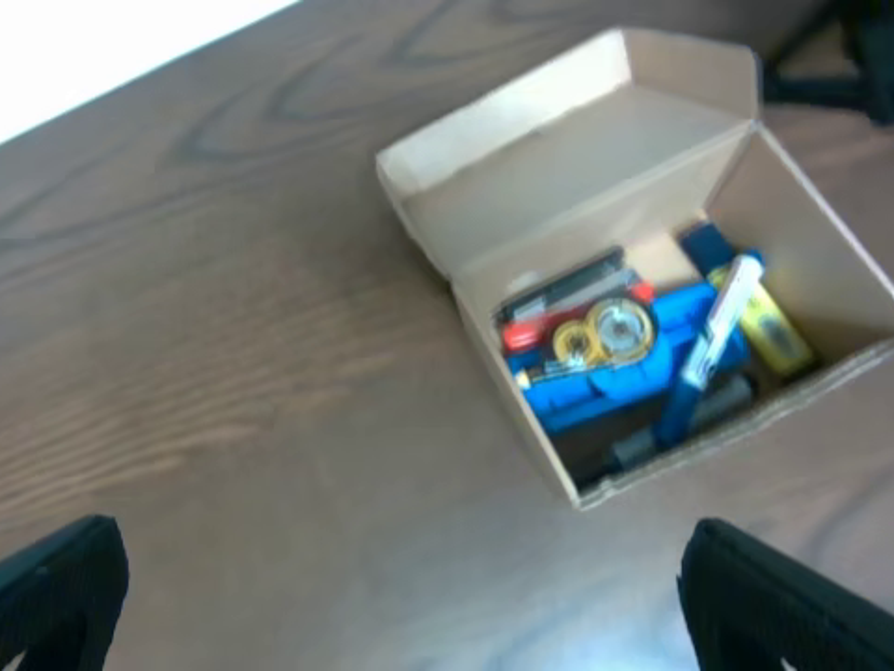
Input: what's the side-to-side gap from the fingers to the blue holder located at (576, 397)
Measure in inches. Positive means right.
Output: +4.5
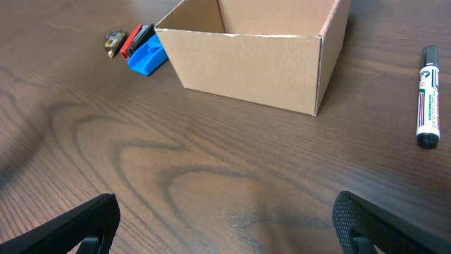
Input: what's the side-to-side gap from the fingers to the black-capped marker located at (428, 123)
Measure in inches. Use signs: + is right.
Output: +7.2
